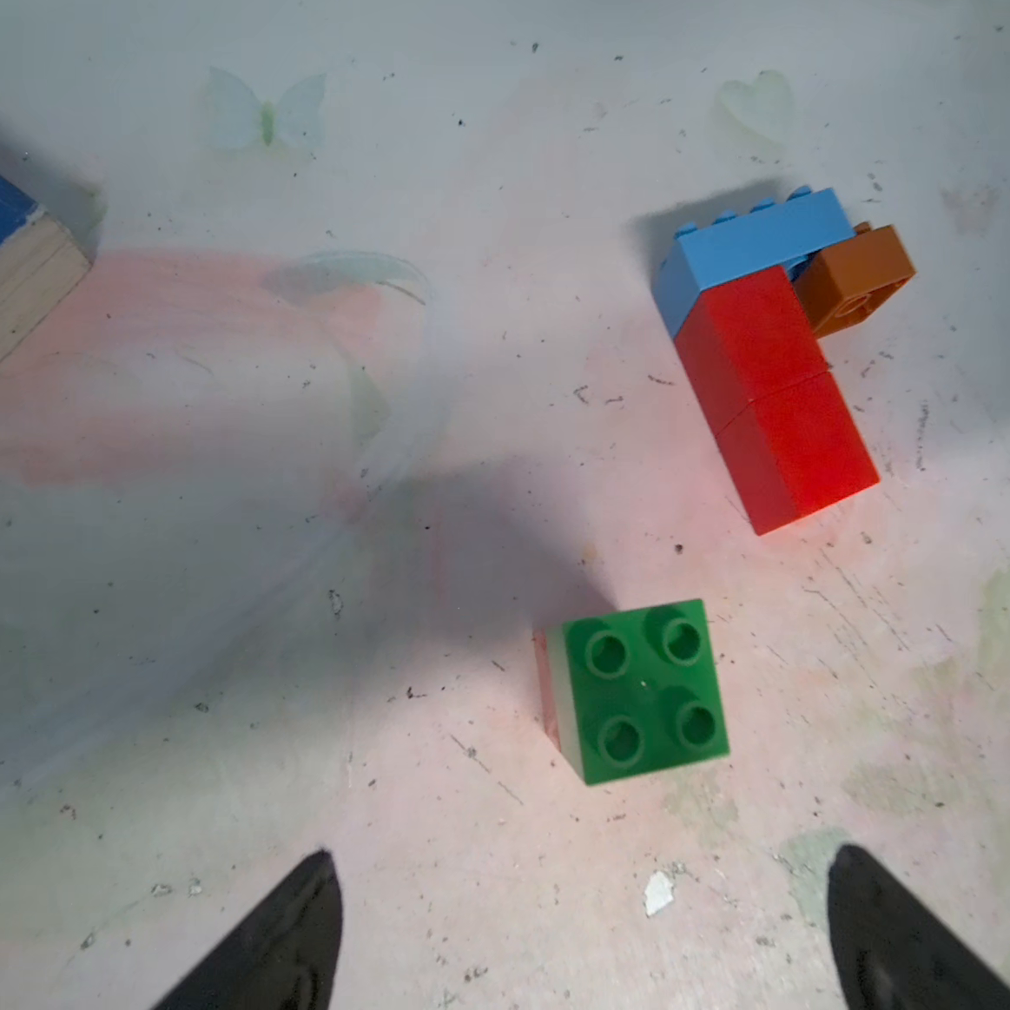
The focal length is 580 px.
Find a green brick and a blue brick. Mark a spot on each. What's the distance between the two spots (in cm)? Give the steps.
Green brick: pixel (629, 678), depth: about 12.3 cm
Blue brick: pixel (779, 234), depth: about 20.0 cm
Offset in the image plane: about 13.6 cm
Depth offset = 20.0 - 12.3 = 7.7 cm
Straight-line distance = sqrt(offset in the image plane^2 + depth offset^2) = sqrt(13.6^2 + 7.7^2) = 15.6 cm
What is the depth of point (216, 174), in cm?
20.5
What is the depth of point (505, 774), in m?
0.187
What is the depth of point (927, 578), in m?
0.221
